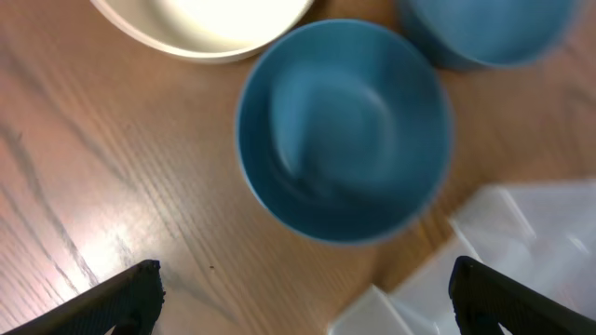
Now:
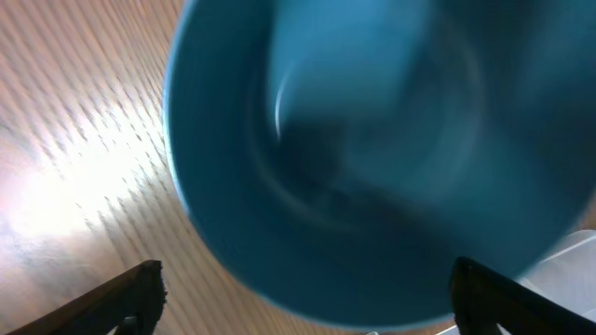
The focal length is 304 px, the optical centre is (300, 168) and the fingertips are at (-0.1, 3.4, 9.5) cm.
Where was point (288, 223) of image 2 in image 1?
[298, 208]
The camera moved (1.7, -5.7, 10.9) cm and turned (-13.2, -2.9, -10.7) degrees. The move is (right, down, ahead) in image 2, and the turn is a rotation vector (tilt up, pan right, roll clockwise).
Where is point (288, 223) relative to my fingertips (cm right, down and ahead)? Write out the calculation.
Same point in image 1: (298, 208)
Lens distortion: small
Corrected for the turn = (298, 208) rotated by (13.2, 2.9, 10.7) degrees = (313, 138)
Disparity in y = 138 - 223 = -85 px
Pixels from centre = 138 - 168 = -30 px
Depth = (focal length × move down - pixels from centre × move ahead) / disparity = (304 × (-5.7) - (-30) × 10.9) / (-85) = (-1732.8 - (-327)) / (-85) = -1405.8 / (-85) = 16.5 cm
Right of the camera = (x - centre x) × depth / focal length = (288 - 300) × 16.5 / 304 = -0.7 cm
Down from the camera = (y - centre y) × depth / focal length = (223 - 168) × 16.5 / 304 = 3.0 cm
From the fingertips = (right, down, depth) - fingertips = (-0.7, 3.0, 16.5) - (-0.1, 3.4, 9.5) = (-0.6, -0.4, 7.0) cm
Would closing now pinch that exact spot? no
